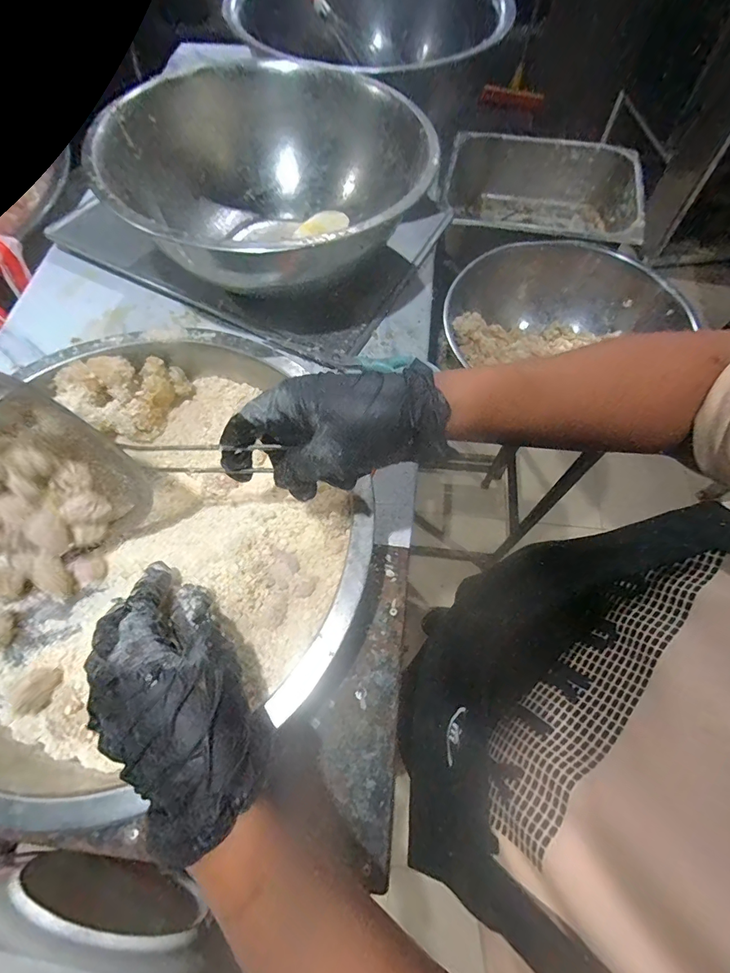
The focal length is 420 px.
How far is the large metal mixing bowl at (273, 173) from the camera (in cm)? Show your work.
Edges: (82, 164), (439, 164)
True size ≈ 41.4 cm
Apparent size = 439 - 82 = 357 px
Distance from the camera = focal length × true size / apparent size = 420 × 41.4 / 357 = 48.7 cm
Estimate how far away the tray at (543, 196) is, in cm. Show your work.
Edges: (446, 173), (644, 200)
True size ≈ 35.0 cm
Apparent size = √((644 - 446)² + (200 - 173)²) = 200 px
Distance from the camera = focal length × true size / apparent size = 420 × 35.0 / 200 = 73.5 cm
